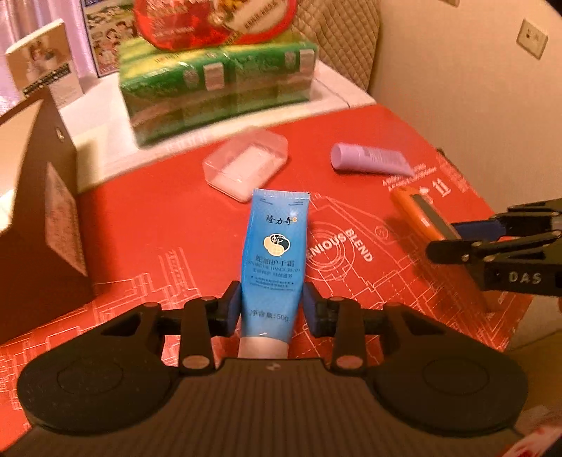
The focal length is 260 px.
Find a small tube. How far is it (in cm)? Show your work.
Pixel: (274, 257)
Edge pixels: (241, 272), (303, 277)
Span in pixels = √((303 − 241)² + (277 − 272)²) = 62 px
Real span ≈ 3.9 cm
Depth = focal length × real span ÷ span in pixels = 260 × 3.9 ÷ 62 = 16.4 cm
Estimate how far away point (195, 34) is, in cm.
25.9
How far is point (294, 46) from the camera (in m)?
0.295
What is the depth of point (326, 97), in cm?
39.0
